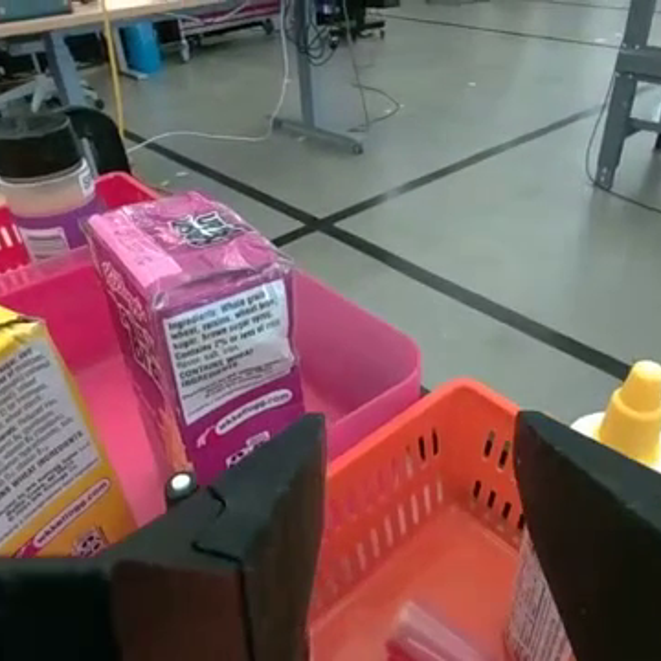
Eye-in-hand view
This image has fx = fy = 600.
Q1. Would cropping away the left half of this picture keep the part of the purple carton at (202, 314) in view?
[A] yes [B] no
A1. B

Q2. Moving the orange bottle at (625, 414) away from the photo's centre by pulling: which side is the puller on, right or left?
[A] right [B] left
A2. A

